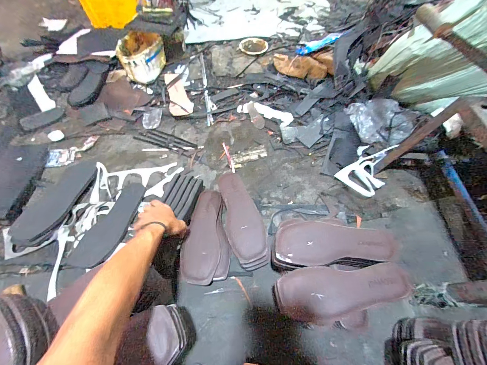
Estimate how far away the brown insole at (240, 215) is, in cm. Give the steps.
Edge pixels: (226, 173), (258, 267)
Physical size ≈ 27.1 cm
Size in the image = √((258 - 226)² + (267 - 173)²) = 99 px
Focal length ≈ 220 px
Depth = focal length × physical size / size in the image = 220 × 27.1 / 99 = 60.2 cm
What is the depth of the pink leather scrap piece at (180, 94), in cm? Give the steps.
Edge pixels: (175, 73), (181, 116)
Physical size ≈ 18.5 cm
Size in the image = √((181 - 175)² + (116 - 73)²) = 43 px
Depth = focal length × physical size / size in the image = 220 × 18.5 / 43 = 94.7 cm
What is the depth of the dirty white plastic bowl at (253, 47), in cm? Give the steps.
Edge pixels: (238, 46), (268, 46)
Physical size ≈ 15.1 cm
Size in the image = 268 - 238 = 30 px
Depth = focal length × physical size / size in the image = 220 × 15.1 / 30 = 110.7 cm
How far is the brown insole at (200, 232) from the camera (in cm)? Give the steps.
Edge pixels: (207, 189), (196, 285)
Physical size ≈ 25.7 cm
Size in the image = √((207 - 196)² + (285 - 189)²) = 97 px
Depth = focal length × physical size / size in the image = 220 × 25.7 / 97 = 58.3 cm
